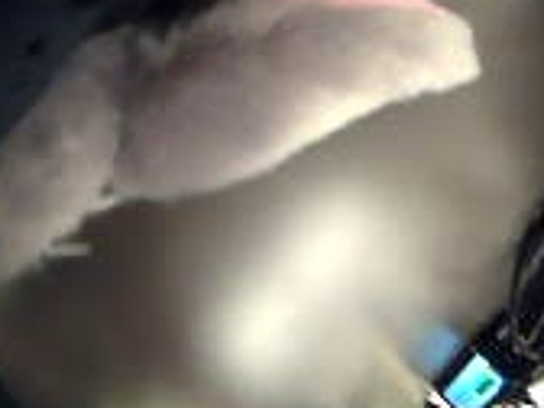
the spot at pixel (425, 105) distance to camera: 7.2 centimeters
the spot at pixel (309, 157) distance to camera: 7.2 centimeters
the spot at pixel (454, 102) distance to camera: 7.2 centimeters
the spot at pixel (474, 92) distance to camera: 7.1 centimeters
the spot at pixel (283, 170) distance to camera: 7.2 centimeters
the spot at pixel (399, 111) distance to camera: 7.1 centimeters
